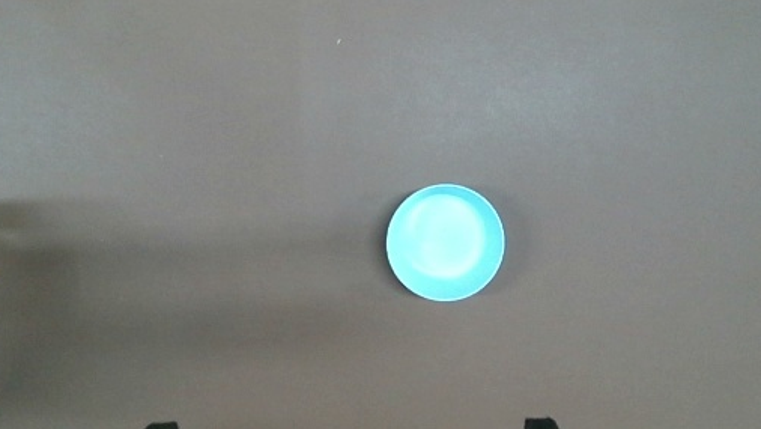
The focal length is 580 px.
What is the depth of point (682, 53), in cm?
60.8
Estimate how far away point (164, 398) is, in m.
0.663
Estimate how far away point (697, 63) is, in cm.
60.9
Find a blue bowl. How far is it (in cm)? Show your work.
Position in the image: (444, 244)
Edge pixels: (385, 243), (504, 243)
Size in pixels = 504 − 385 = 119 px
Actual size ≈ 12.4 cm
Depth = focal length × actual size / size in pixels = 580 × 12.4 / 119 = 60.4 cm
